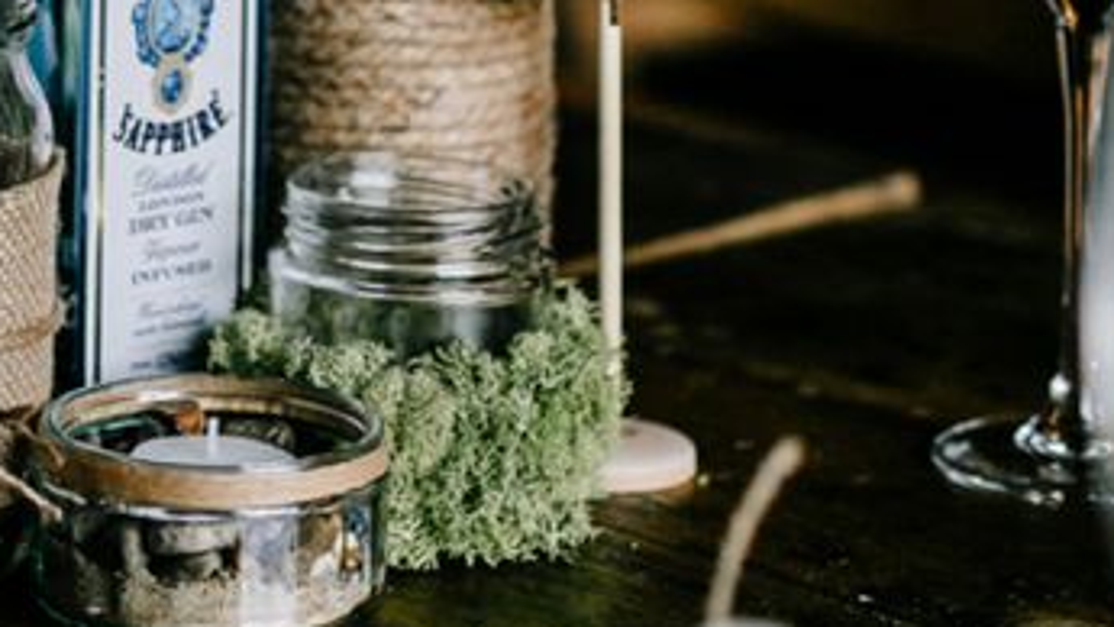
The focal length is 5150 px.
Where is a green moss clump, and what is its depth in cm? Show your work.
Location: (469, 428)
Edges: (214, 350), (598, 470)
Size in the image = sqrt((598 - 214)^2 + (470 - 350)^2) = 402 px
Actual size ≈ 9.6 cm
Depth = focal length * actual size / size in the image = 5150 * 9.6 / 402 = 123.0 cm
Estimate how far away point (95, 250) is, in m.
1.274
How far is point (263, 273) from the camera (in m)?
1.318
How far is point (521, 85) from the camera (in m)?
1.347
